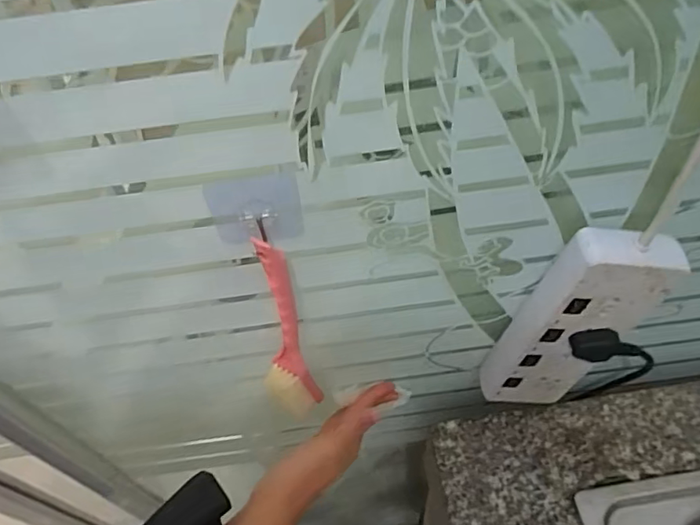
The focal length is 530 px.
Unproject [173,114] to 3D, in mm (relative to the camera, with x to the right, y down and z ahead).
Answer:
(-90, -75, 270)

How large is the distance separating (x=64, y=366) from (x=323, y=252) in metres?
0.254

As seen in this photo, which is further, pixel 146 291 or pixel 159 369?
pixel 159 369

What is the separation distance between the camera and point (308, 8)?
0.774 ft

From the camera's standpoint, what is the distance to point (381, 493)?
3.999 feet

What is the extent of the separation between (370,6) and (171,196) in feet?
0.513

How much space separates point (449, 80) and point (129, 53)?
0.155 m

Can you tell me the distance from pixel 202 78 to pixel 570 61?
0.614ft

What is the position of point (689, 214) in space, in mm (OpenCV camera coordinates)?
(245, -35, 382)

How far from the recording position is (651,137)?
0.319 meters

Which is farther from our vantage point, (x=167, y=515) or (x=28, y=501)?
(x=28, y=501)

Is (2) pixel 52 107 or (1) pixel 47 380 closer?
(2) pixel 52 107

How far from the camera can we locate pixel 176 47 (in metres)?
0.242

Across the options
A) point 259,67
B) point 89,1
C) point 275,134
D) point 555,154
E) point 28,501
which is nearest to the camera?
point 89,1

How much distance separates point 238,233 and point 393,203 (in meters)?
0.102

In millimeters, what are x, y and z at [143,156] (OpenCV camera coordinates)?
(-112, -58, 288)

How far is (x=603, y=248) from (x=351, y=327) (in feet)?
0.665

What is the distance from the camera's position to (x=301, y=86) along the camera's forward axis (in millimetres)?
266

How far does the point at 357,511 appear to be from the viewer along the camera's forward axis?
3.745 feet

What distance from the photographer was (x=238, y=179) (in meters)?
0.310

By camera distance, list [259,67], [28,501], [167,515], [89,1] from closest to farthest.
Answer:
[89,1], [259,67], [167,515], [28,501]

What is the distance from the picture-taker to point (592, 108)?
0.297 meters

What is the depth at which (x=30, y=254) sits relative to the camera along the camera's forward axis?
1.104ft
